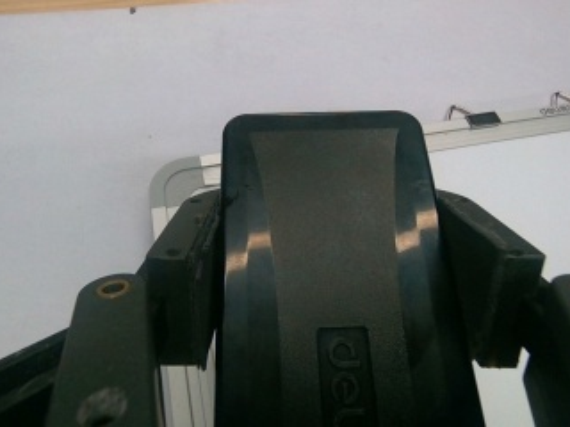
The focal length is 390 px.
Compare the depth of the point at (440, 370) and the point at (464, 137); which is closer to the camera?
point at (440, 370)
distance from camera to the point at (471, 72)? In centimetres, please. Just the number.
24.5
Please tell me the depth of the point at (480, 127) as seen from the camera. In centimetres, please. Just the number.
20.5
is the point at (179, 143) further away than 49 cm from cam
no
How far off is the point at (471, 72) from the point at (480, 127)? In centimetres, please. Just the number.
6.1
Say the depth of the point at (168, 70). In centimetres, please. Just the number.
22.6
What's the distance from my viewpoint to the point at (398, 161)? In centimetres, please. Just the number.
8.4
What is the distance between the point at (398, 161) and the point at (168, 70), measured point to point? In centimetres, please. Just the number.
18.5
